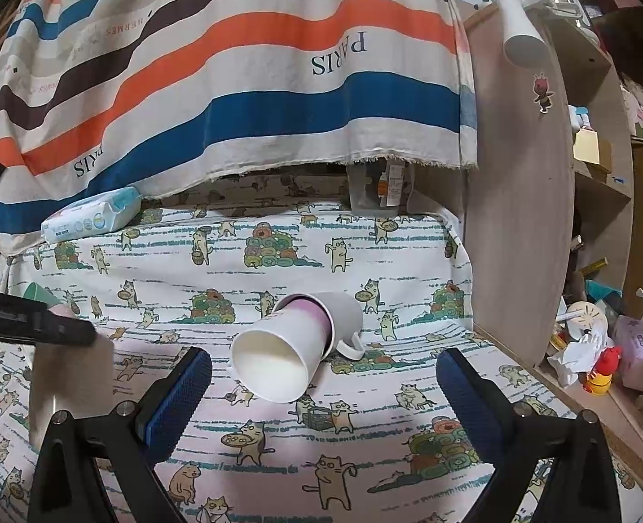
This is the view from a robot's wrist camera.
<question>What is the depth value of the wooden panel at 522,191 in centimeters? Not visible? Then just say 'can't see it'.</question>
<answer>26.9</answer>
<question>The striped cloth at 234,70 is how far from the camera in centimeters? Not visible? Then just say 'can't see it'.</question>
<answer>28.9</answer>
